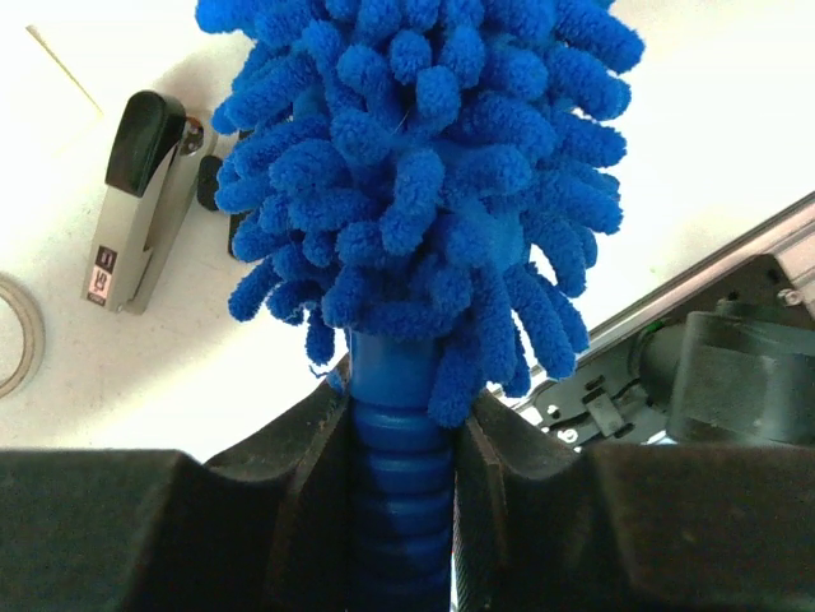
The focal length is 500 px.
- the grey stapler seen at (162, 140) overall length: 14.4 centimeters
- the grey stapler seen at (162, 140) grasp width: 5.3 centimeters
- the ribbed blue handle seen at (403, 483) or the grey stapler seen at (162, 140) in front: The ribbed blue handle
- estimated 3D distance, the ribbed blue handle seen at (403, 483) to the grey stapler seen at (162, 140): 29.0 centimeters
